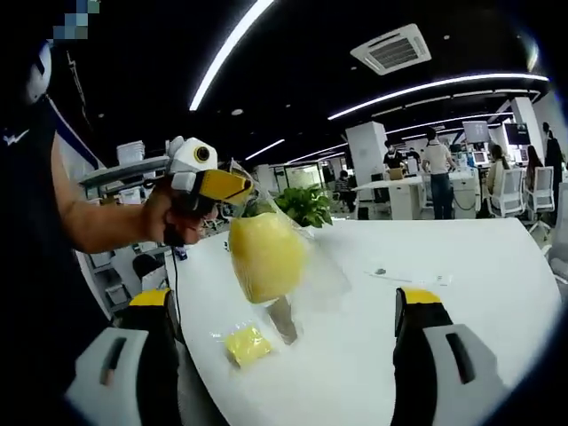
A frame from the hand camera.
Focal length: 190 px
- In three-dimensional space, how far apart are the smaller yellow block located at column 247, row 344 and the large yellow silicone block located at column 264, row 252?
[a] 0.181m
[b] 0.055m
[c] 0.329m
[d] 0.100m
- [c] 0.329m
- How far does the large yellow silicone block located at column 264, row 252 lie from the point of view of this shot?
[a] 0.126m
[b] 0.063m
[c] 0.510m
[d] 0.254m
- [a] 0.126m
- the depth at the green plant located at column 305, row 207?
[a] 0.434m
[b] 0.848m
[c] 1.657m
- [b] 0.848m
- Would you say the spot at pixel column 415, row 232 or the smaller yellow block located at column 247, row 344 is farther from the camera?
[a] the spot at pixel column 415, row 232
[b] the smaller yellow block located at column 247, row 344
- [a] the spot at pixel column 415, row 232
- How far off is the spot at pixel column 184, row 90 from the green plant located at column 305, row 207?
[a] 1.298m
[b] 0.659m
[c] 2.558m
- [c] 2.558m
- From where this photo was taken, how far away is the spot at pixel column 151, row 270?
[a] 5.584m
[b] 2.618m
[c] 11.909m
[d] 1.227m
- [d] 1.227m
